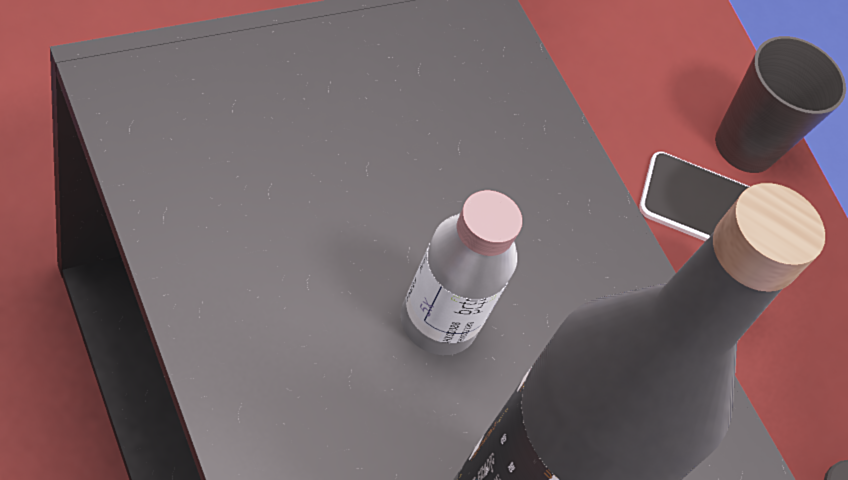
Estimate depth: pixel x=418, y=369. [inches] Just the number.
26
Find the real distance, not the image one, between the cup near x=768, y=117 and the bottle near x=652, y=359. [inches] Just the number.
27
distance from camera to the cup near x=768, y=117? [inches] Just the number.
42
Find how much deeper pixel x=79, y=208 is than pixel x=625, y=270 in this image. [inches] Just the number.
5
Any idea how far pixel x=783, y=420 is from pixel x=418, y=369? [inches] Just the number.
18
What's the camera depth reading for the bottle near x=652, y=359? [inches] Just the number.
17
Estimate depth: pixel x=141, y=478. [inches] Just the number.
33
